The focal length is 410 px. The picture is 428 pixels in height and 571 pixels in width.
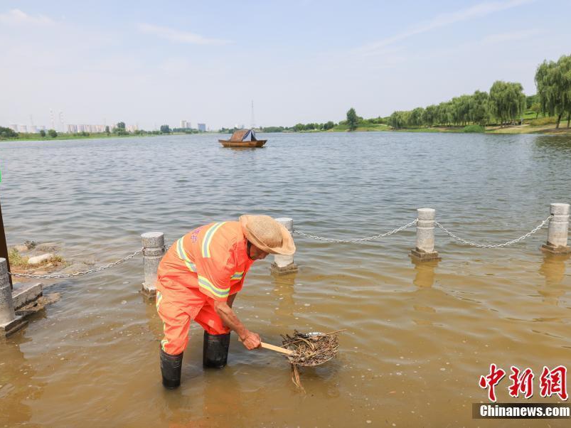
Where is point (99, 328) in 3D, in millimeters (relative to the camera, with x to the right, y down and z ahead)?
(-2586, 1600, 5626)

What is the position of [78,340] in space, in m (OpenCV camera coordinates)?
(-2.72, 1.66, 5.29)

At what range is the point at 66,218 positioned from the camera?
44.4 ft

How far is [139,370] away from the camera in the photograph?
4583 millimetres

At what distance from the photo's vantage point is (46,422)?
3.72 metres

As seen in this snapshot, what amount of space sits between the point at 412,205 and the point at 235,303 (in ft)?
36.4

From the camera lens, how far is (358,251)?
9.21 m

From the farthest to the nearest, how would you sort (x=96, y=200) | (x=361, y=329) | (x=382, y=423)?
(x=96, y=200) > (x=361, y=329) > (x=382, y=423)

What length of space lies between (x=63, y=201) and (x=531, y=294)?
1694cm

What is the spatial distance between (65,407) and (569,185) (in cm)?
2125

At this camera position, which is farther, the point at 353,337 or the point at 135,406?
the point at 353,337

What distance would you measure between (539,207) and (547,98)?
146ft

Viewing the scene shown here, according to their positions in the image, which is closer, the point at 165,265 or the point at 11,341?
the point at 165,265

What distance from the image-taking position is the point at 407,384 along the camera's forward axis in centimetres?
431

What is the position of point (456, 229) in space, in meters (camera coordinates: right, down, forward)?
(4.73, 0.42, 11.50)

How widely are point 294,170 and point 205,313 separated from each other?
2672cm

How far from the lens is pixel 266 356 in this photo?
16.0ft

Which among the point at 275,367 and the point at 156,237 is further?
the point at 156,237

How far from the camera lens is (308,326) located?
572 cm

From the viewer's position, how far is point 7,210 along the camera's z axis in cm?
1557

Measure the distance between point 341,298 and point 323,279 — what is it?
3.07ft

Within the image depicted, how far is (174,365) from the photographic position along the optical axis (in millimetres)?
3981

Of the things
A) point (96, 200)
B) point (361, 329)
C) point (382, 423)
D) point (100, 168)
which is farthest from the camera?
point (100, 168)
